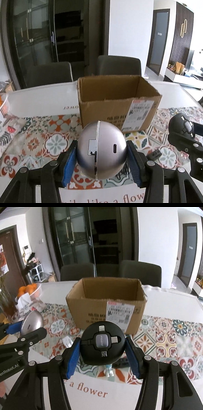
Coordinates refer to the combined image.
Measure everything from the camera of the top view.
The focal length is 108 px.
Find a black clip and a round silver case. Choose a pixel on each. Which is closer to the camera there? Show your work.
Black clip: at (155, 154), depth ~ 26.6 cm
Round silver case: at (101, 151), depth ~ 9.4 cm
Compare the depths: 9.4 < 26.6
Closer: round silver case
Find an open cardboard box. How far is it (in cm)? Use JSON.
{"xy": [117, 101], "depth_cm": 25.2}
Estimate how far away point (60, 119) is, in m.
0.418
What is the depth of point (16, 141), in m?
0.325
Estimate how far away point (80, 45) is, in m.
2.632
